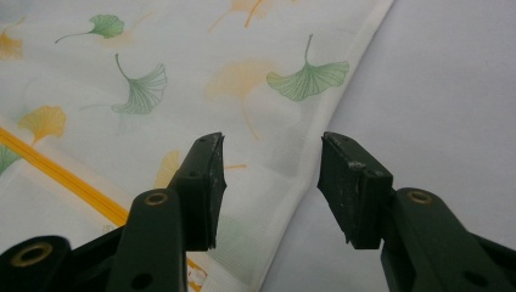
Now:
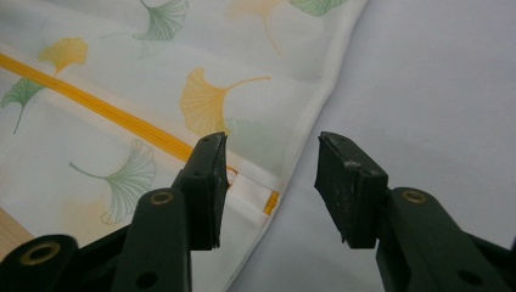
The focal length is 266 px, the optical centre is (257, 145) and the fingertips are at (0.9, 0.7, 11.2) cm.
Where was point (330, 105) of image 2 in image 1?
[306, 201]
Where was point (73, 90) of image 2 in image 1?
[49, 164]
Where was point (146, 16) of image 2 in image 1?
[126, 87]
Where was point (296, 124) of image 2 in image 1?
[270, 223]
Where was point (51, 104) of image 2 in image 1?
[26, 178]
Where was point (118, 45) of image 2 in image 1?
[97, 117]
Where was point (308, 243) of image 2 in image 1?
out of view
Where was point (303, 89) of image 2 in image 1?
[279, 183]
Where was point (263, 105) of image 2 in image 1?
[237, 197]
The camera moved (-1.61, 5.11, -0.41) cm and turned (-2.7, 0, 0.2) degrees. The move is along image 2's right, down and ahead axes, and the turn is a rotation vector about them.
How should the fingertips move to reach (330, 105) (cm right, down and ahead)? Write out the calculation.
Match in image 1: (306, 201)
Lens distortion: small
With the camera's turn undone = (306, 201) rotated by (2.7, 0, -0.2) degrees = (306, 188)
Shift in y = 188 - 105 = 83 px
Pixels from centre = 188 - 145 = 43 px
Depth = (focal length * move down - pixels from centre * move ahead) / shift = (266 * 5.11 - 43 * (-0.41)) / 83 = (1359.26 - (-17.63)) / 83 = 1376.89 / 83 = 16.6 cm
Right of the camera = (x - centre x) * depth / focal length = (330 - 257) * 16.6 / 266 = 4.6 cm
Down from the camera = (y - centre y) * depth / focal length = (105 - 145) * 16.6 / 266 = -2.5 cm
From the fingertips = (right, down, depth) - fingertips = (4.6, -2.5, 16.6) - (0.9, 0.7, 11.2) = (3.7, -3.2, 5.4) cm
Would the fingertips close on that exact spot? no
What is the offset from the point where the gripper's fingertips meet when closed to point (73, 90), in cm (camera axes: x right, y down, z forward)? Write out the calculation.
Match in image 1: (49, 164)
Lens distortion: small
With the camera's turn undone = (49, 164) rotated by (2.7, 0, -0.2) degrees = (50, 152)
Shift in y = 152 - 90 = 62 px
Pixels from centre = 152 - 145 = 7 px
Depth = (focal length * move down - pixels from centre * move ahead) / shift = (266 * 5.11 - 7 * (-0.41)) / 62 = (1359.26 - (-2.87)) / 62 = 1362.13 / 62 = 22.0 cm
Right of the camera: about -15.4 cm
Down from the camera: about -4.6 cm
From the fingertips = (right, down, depth) - fingertips = (-15.4, -4.6, 22.0) - (0.9, 0.7, 11.2) = (-16.3, -5.3, 10.8) cm
Would the fingertips close on that exact spot? no
